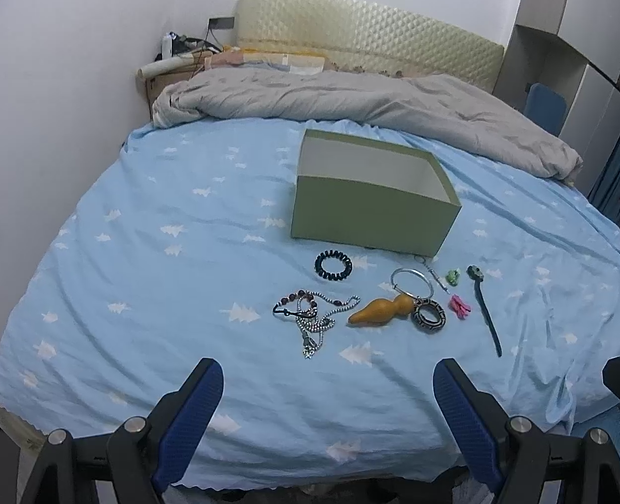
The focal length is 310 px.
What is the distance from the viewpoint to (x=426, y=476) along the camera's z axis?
0.309m

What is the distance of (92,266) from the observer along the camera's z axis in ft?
1.241

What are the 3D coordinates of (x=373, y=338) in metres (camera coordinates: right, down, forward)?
(0.075, 0.102, 0.347)

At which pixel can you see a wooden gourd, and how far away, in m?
(379, 311), 0.356 m

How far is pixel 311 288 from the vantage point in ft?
1.310

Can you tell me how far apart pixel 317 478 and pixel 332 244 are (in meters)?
0.329

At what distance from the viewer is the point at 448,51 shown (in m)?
1.555

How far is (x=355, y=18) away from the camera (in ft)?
4.824

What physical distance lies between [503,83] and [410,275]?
217.4 cm

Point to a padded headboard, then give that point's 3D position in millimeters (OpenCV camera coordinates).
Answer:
[369,39], at (342, -1345, 1559)

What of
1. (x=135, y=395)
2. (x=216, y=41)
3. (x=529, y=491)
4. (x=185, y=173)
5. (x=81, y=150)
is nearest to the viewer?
(x=529, y=491)

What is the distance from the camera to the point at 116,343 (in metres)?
0.297

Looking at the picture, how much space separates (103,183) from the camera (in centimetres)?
54.7

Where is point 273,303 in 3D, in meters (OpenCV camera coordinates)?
(-0.046, 0.063, 0.373)

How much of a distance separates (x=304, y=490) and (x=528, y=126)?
154.6 centimetres

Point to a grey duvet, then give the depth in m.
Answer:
(374, 99), 0.859 m

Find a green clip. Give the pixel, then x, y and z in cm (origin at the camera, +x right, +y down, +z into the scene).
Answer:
[454,276], at (22.4, 3.5, 43.7)

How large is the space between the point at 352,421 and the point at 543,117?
2119 mm

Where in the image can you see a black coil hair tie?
(332, 265)

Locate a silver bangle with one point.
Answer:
[412, 282]

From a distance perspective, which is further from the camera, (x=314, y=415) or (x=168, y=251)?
(x=168, y=251)

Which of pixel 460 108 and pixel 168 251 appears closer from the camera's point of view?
pixel 168 251

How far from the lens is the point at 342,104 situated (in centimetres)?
84.7
